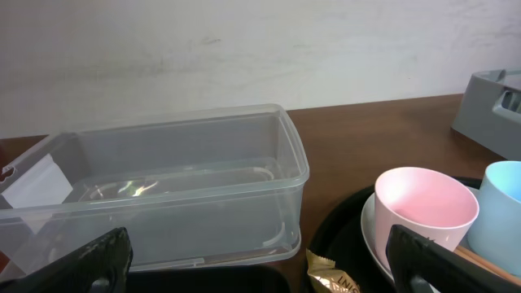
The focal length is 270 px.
The alignment correction needed for the gold wrapper @ (331, 281) in the end effector's frame is 6.1 centimeters right and 13.0 centimeters down.
The pink cup @ (424, 202) lies roughly 22.1 centimeters from the fingertips.
From the look of it, the gold wrapper @ (331, 281) is 22.5 centimeters from the camera.
